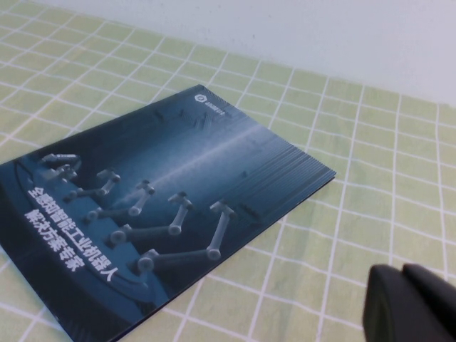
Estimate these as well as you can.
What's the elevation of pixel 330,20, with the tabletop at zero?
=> 7.1 cm
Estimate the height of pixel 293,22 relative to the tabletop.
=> 5.8 cm
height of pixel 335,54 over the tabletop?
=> 3.1 cm
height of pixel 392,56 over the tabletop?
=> 4.7 cm
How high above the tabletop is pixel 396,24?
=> 8.5 cm
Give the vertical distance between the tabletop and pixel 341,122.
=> 0.0 cm
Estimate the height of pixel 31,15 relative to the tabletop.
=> 0.0 cm
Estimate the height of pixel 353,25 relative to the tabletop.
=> 7.2 cm
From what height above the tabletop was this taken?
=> 28.8 cm
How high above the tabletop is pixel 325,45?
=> 3.9 cm
